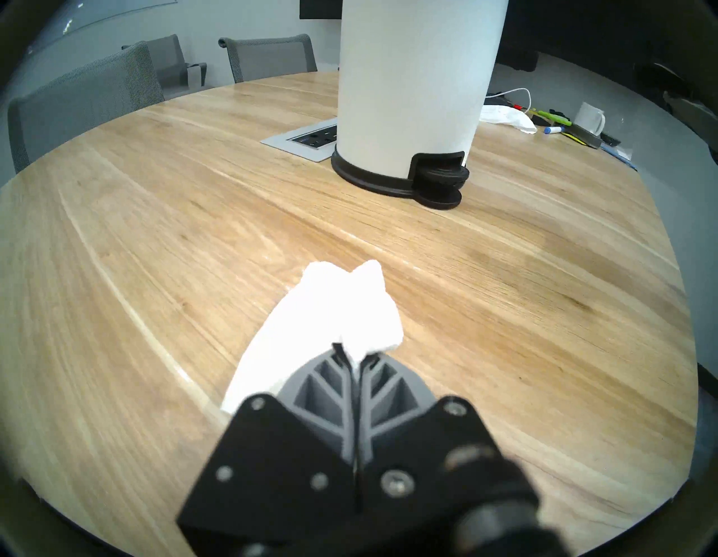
Operator: Depth check: which is nearer the camera, the surface at x=459, y=50 or the surface at x=175, y=332?
Robot: The surface at x=175, y=332 is the nearer one.
Operator: Depth check: which is nearer the camera, the surface at x=333, y=93 or the surface at x=508, y=341?
Robot: The surface at x=508, y=341 is the nearer one.
Operator: Depth check: which is nearer the camera, the surface at x=524, y=78 or the surface at x=447, y=377?
Robot: The surface at x=447, y=377 is the nearer one.
Operator: What's the z-distance of the surface at x=209, y=413 from the camera?
Robot: I'd say 13.4 cm.
Operator: Estimate, in the real 3D scene, the distance from the surface at x=175, y=332 to the surface at x=209, y=413.
Robot: I'd say 6.2 cm.
Operator: How far is the surface at x=333, y=93 away from the surface at x=508, y=341?
Robot: Estimated: 75.7 cm.
Operator: I'm wondering how far the surface at x=459, y=50 is from the surface at x=447, y=377.
Robot: It comes to 26.6 cm.
